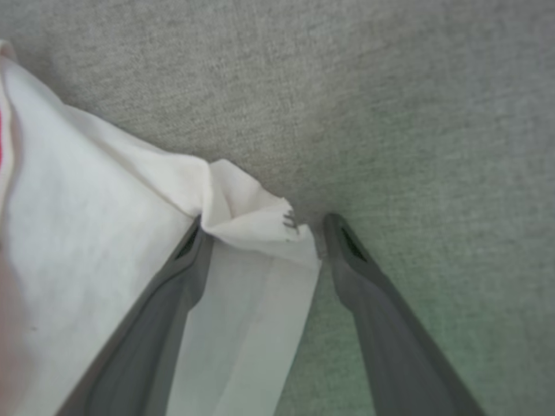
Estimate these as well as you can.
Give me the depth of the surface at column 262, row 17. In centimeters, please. 10.7
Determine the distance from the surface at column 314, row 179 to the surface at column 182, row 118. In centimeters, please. 6.1
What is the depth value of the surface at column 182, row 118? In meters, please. 0.117
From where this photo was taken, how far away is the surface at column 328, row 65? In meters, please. 0.106
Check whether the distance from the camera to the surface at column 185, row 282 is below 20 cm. yes
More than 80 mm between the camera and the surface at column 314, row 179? yes
